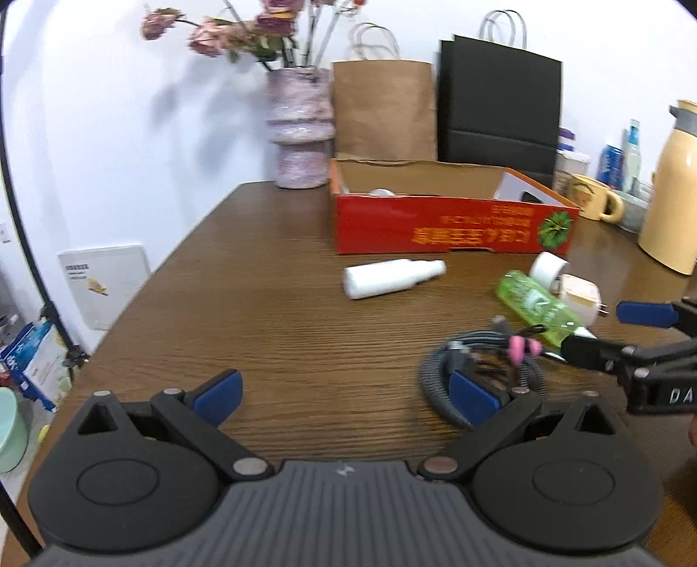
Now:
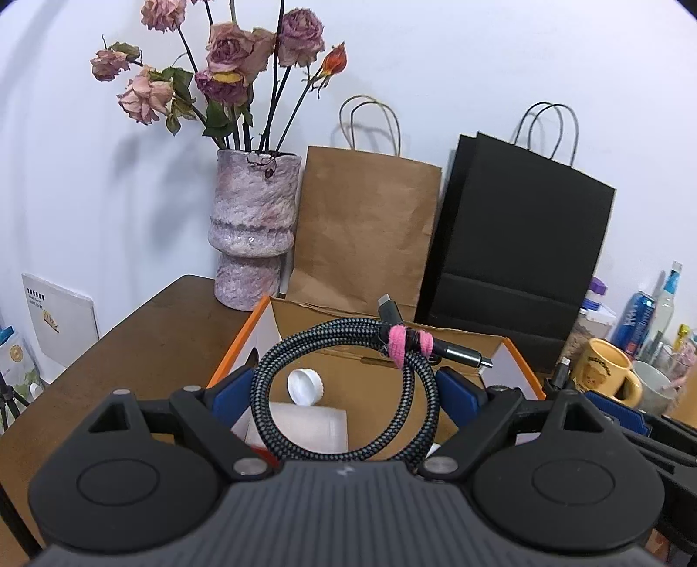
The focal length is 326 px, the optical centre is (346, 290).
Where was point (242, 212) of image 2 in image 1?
[299, 109]
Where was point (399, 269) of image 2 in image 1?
[418, 136]
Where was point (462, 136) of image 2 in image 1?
[443, 41]
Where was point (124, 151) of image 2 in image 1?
[162, 100]
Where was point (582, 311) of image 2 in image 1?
[559, 151]
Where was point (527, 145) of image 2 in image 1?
[491, 40]
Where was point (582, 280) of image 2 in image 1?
[553, 128]
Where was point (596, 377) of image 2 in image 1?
[584, 196]
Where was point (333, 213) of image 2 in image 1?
[362, 105]
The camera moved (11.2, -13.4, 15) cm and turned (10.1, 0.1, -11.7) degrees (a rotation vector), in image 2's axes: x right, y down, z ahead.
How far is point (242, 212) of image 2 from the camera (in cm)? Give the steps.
In image 1: (299, 109)
Lens distortion: too large to triangulate
Estimated depth ≈ 41.5 cm
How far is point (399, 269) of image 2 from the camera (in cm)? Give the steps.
In image 1: (418, 136)
Lens distortion: too large to triangulate
Estimated depth ≈ 48.3 cm
